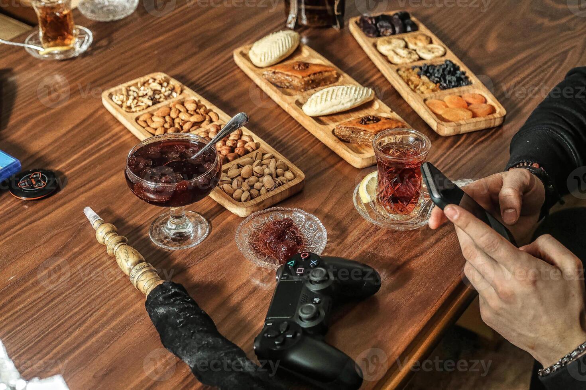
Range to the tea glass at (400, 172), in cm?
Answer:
Around 103.9 cm.
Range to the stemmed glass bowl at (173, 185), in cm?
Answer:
Around 96.7 cm.
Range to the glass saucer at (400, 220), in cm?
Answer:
Around 105.7 cm.
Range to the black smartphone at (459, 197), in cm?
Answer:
Around 93.3 cm.
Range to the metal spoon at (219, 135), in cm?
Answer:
Around 101.6 cm.
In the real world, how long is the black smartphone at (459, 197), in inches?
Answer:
Approximately 4.9 in.
